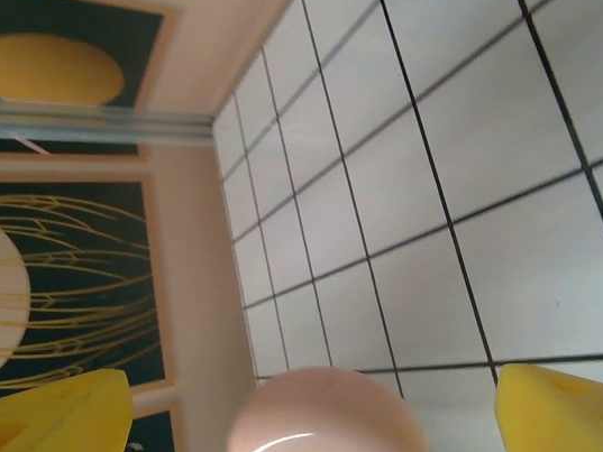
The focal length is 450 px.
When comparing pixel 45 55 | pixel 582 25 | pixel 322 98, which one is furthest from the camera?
pixel 45 55

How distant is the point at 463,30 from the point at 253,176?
1.165 ft

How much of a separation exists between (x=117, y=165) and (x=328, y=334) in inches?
17.67

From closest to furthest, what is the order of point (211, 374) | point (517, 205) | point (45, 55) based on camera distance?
point (517, 205)
point (45, 55)
point (211, 374)

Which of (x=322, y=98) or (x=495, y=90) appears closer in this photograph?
(x=495, y=90)

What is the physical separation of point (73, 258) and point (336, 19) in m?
0.482

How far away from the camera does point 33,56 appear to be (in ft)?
1.797

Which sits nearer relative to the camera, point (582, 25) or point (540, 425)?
point (540, 425)

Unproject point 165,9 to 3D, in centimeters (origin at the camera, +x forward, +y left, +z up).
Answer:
(51.9, 16.0, 25.5)

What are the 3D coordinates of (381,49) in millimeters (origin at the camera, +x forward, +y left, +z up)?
(374, -68, 149)

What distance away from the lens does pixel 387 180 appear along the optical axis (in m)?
0.377

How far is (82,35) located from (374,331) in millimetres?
480

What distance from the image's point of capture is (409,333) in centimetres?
36.5

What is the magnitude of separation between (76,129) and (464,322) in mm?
618

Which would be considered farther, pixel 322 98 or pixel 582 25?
pixel 322 98

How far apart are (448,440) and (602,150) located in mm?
232

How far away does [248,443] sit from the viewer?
4.03 inches

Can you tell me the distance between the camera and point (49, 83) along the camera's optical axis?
603mm

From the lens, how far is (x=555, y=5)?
0.250 m

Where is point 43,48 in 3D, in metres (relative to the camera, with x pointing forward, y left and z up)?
(0.539, 0.316, 0.217)

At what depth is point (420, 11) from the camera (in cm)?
33.5

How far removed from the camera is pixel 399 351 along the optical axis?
1.236 feet

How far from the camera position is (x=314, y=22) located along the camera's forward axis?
45.5 cm
